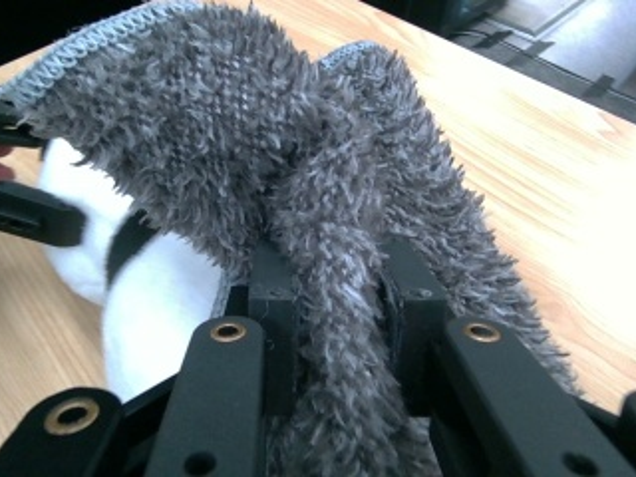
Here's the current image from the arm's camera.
the grey cloth seen at <291, 199> vs point <100, 197>, which is further away
point <100, 197>
Estimate depth: point <593, 167>. Use mm. A rough figure will do. Leave out the unit.
320
60 mm — is point <122, 305> closer than that to the camera? Return a boolean.
false
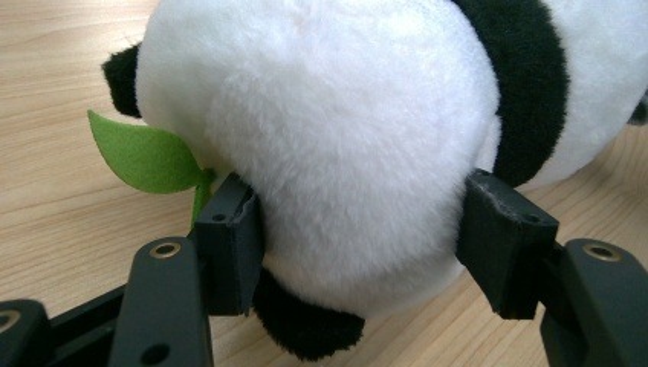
the green felt leaf seen at <144, 156> vs point <95, 31>, which is further away
point <95, 31>
Estimate depth: point <217, 159>. Use mm. A rough figure will do. Leave out the unit.
94
50 mm — is point <283, 153> closer than that to the camera? Return a boolean.
false
